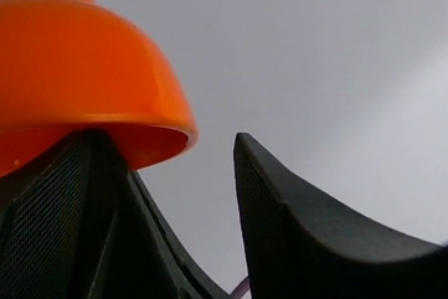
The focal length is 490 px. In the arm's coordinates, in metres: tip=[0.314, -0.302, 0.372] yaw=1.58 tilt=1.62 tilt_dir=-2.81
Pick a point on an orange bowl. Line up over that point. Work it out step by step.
Orange bowl: pixel (24, 65)
Where the gripper would land: (158, 138)
Gap right in the picture ≈ -0.039 m
Gap up in the picture ≈ -0.014 m (measured in the arm's xy plane; from this camera angle, the point appears above the landing spot)
Picture right, in the arm's axes = (cos(yaw), sin(yaw)) = (cos(1.58), sin(1.58)) = (-0.009, 1.000)
Picture up, in the arm's axes = (-sin(yaw), cos(yaw)) = (-1.000, -0.009)
Move = gap right * picture right + gap up * picture up = -0.039 * (-0.009, 1.000) + (-0.014) * (-1.000, -0.009) = (0.014, -0.039) m
New position = tip + move = (0.314, -0.302) + (0.014, -0.039) = (0.328, -0.341) m
Length of the move = sqrt(0.014^2 + (-0.039)^2) = 0.041 m
Lined up before the move (within 0.02 m)? 0.041 >= 0.02, so no
